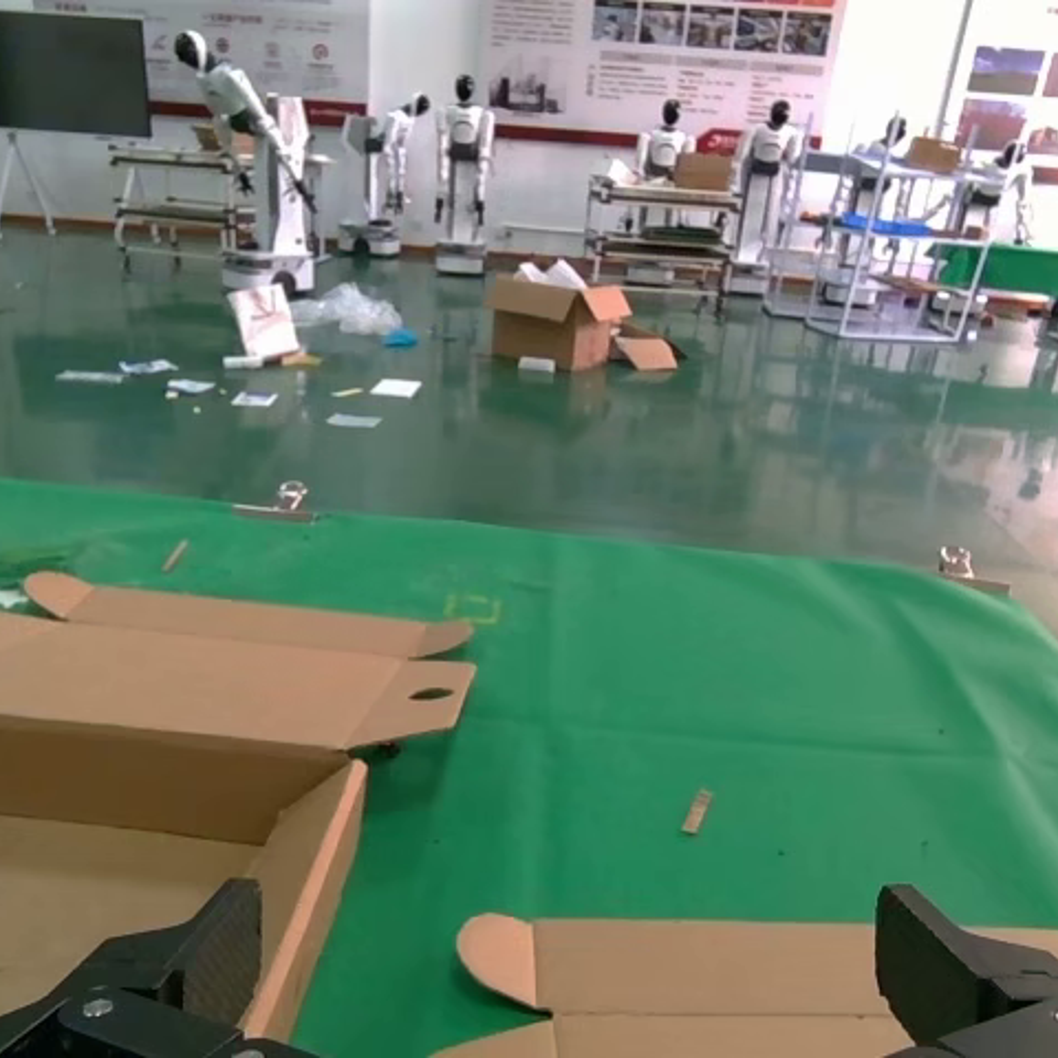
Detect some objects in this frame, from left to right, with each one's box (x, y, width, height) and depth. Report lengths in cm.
white humanoid robot: [174, 31, 141, 264]; 530.4 cm
metal binder clip: [231, 481, 84, 41]; 79.4 cm
clear plastic bag: [291, 282, 112, 53]; 489.0 cm
white humanoid robot: [339, 95, 91, 163]; 590.1 cm
white humanoid robot: [436, 75, 60, 201]; 570.8 cm
wall poster: [483, 0, 366, 141]; 566.3 cm
open cardboard box: [485, 276, 145, 94]; 418.5 cm
white humanoid robot: [635, 99, 62, 130]; 563.2 cm
white humanoid robot: [732, 99, 70, 168]; 545.9 cm
blue plastic item: [838, 212, 99, 24]; 531.0 cm

